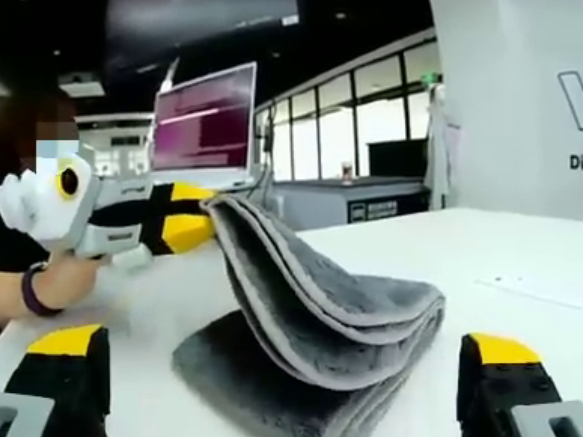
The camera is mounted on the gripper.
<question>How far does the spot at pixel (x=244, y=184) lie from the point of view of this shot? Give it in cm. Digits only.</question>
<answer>61.3</answer>
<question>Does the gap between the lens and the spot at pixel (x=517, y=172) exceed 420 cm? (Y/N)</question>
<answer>N</answer>
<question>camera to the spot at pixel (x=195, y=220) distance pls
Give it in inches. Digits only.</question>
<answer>9.5</answer>
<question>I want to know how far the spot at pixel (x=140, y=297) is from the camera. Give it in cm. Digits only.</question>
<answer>38.2</answer>
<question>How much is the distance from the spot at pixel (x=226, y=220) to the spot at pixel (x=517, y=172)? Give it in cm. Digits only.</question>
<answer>270.0</answer>
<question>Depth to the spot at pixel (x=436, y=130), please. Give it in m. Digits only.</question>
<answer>2.439</answer>
